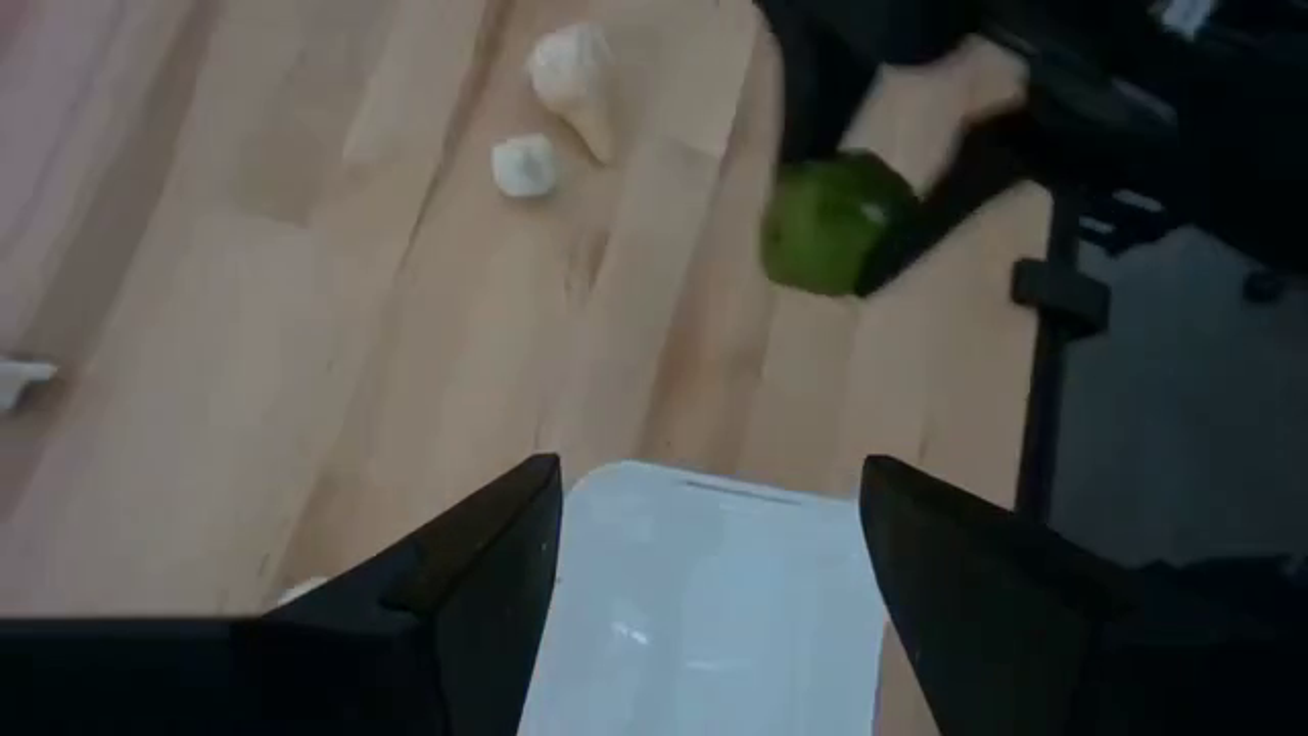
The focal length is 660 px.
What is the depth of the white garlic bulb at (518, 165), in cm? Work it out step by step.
Physical size: about 3.0 cm
Edge pixels: (493, 165), (556, 165)
Size in the image = 556 - 493 = 63 px
Distance from the camera = focal length * physical size / size in the image = 660 * 3.0 / 63 = 31.4 cm
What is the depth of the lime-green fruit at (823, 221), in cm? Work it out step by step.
Physical size: about 4.6 cm
Edge pixels: (780, 283), (870, 156)
Size in the image = sqrt((870 - 780)^2 + (283 - 156)^2) = 156 px
Distance from the camera = focal length * physical size / size in the image = 660 * 4.6 / 156 = 19.5 cm
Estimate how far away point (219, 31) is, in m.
0.325
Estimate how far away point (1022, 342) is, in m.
0.361
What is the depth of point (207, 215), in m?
0.307
